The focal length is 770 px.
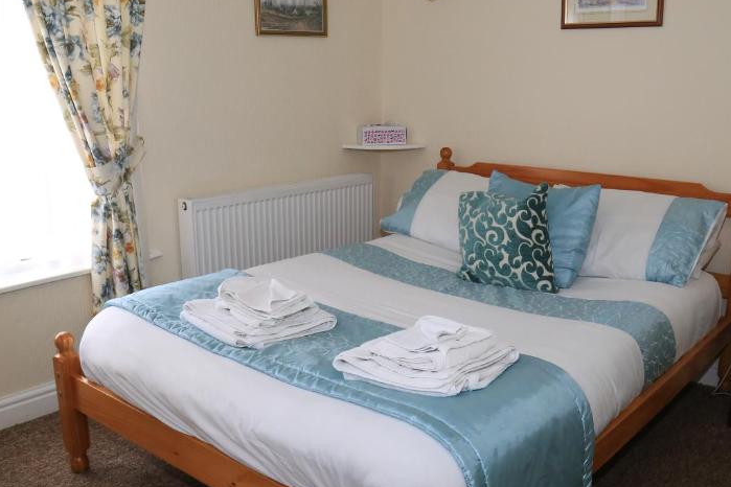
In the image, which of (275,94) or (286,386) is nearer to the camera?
(286,386)

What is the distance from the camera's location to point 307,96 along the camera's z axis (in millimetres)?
4170

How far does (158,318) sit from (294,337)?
517 millimetres

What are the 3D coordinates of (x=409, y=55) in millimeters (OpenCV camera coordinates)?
(252, -1064, 4406)

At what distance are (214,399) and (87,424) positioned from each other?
0.91 m

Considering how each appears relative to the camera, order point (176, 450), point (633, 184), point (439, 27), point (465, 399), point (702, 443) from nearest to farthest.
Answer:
point (465, 399), point (176, 450), point (702, 443), point (633, 184), point (439, 27)

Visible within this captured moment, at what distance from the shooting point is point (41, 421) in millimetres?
3269

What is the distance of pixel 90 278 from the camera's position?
3.42 meters

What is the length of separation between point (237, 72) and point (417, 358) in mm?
2205

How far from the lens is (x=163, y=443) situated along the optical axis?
95.2 inches

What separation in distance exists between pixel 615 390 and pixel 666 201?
4.05 feet

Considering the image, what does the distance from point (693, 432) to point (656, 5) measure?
1.87m

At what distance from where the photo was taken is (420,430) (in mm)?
1849

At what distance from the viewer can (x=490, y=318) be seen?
2.66 metres

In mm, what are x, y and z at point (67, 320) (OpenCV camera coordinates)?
(-1295, 337, 3383)

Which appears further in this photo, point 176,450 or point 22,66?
point 22,66

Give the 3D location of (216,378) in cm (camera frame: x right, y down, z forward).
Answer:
(-43, 39, 223)

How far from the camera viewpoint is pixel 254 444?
2064 millimetres

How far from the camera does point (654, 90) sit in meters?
3.50

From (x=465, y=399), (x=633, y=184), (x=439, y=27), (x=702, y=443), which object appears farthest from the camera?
(x=439, y=27)

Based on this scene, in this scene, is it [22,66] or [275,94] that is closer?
[22,66]

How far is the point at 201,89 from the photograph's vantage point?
368 cm

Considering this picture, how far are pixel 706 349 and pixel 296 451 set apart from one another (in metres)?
1.89
